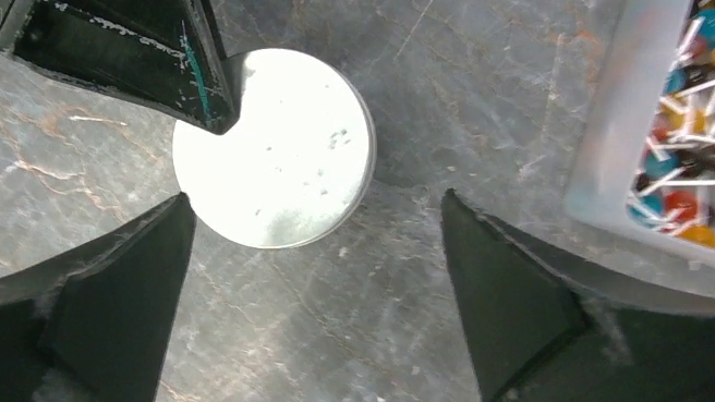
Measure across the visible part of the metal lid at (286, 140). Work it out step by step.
Physical span ≈ 8.2 cm
Opposite edges: (211, 228), (343, 75)
Span in the image = sqrt((343 - 211)^2 + (228 - 75)^2) = 202 px
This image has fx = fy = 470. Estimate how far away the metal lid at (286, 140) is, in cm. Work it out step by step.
Depth = focal length * physical span / span in the image = 470 * 8.2 / 202 = 19.1 cm
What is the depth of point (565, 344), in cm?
7.5
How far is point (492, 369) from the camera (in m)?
0.108
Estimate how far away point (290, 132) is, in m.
0.191
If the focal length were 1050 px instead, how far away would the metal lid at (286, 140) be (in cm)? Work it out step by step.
Depth = focal length * physical span / span in the image = 1050 * 8.2 / 202 = 42.6 cm
